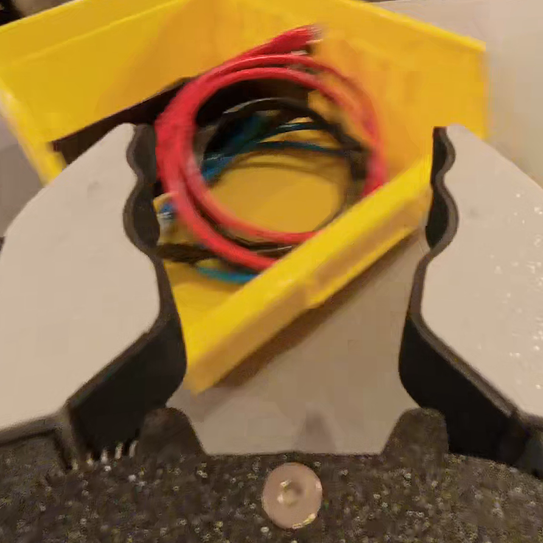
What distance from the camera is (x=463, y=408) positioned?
0.236 feet

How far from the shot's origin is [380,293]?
279 mm

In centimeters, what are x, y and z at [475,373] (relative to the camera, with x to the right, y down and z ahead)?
(2.7, 1.3, 6.9)

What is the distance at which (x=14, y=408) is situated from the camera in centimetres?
6.8

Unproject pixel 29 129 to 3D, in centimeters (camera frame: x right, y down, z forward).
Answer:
(-13.0, -7.8, 25.9)

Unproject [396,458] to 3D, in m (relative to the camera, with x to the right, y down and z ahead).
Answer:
(0.014, 0.019, 0.058)

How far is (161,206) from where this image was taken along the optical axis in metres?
0.330

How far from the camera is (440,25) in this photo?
1.478ft

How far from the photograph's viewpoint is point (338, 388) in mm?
252

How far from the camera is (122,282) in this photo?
0.269 feet

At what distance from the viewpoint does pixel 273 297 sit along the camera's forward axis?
8.93 inches

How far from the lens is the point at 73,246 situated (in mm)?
88
